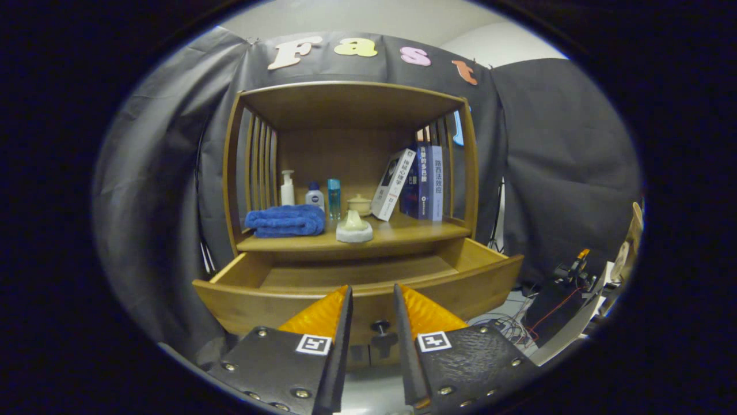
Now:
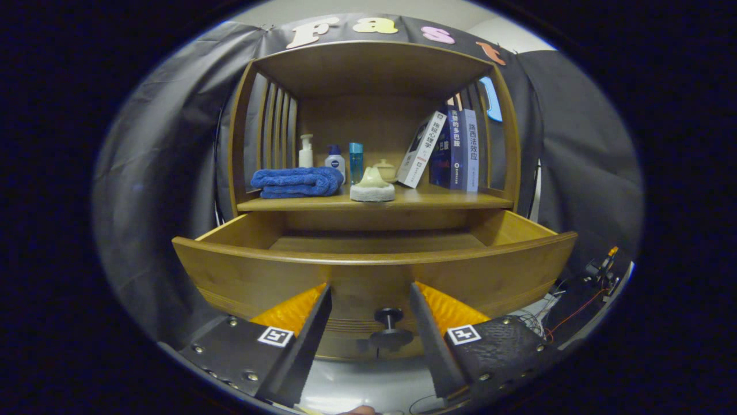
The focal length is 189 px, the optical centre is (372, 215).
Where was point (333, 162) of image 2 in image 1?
[313, 197]
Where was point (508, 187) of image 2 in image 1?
[468, 216]
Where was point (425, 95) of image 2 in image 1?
[397, 126]
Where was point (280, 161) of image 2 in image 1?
[265, 196]
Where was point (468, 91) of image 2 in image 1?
[437, 125]
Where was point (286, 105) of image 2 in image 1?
[268, 138]
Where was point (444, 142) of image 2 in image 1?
[413, 177]
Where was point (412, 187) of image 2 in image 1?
[385, 220]
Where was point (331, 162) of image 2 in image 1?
[311, 197]
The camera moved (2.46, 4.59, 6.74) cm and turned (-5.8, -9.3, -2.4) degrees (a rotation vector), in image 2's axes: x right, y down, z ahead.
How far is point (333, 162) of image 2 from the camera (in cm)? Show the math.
Same point in image 1: (313, 197)
Lens distortion: too large to triangulate
Depth ≈ 53.6 cm
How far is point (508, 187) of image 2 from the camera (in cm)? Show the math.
Same point in image 1: (468, 216)
Lens distortion: too large to triangulate
Depth ≈ 31.0 cm
